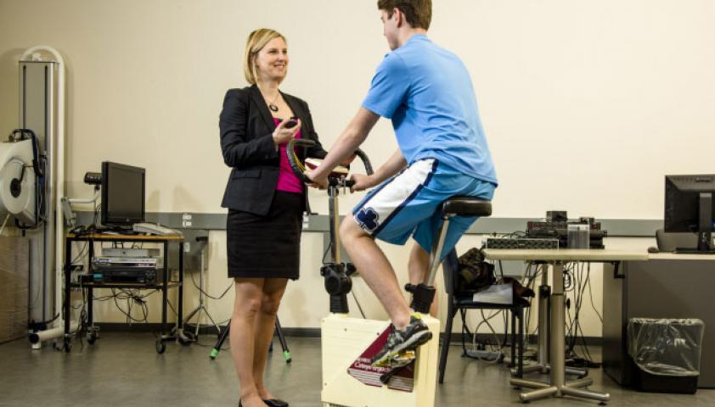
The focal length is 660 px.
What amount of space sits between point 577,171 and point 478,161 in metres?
3.16

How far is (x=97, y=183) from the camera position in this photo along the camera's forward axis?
15.1ft

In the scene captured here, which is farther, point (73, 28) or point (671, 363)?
point (73, 28)

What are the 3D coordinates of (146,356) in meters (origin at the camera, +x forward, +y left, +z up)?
(4.04, 1.28, -0.93)

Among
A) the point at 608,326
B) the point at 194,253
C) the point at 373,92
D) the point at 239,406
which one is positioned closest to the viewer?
the point at 373,92

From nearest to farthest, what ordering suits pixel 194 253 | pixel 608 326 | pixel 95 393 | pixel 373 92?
pixel 373 92 → pixel 95 393 → pixel 608 326 → pixel 194 253

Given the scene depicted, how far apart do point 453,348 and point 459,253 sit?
680 millimetres

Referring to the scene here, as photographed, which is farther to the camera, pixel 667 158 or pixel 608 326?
pixel 667 158

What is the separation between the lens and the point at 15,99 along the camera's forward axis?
5.11 meters

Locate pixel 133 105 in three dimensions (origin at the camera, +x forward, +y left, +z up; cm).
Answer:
(507, 171, 75)

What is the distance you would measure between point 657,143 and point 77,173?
14.2ft

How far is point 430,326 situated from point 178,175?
11.5ft

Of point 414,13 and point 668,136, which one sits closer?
point 414,13

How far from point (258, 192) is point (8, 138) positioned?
3453mm

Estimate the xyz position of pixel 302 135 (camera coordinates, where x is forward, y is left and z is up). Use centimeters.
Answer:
(268, 22, 28)

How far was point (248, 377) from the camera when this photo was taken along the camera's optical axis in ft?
8.18

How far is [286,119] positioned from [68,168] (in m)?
3.29

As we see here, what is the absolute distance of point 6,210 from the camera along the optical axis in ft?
14.0

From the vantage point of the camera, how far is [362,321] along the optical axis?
6.82ft

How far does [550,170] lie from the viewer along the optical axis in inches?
191

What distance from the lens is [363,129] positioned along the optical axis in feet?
6.66

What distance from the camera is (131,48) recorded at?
5078 millimetres

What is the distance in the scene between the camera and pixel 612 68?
4.87m
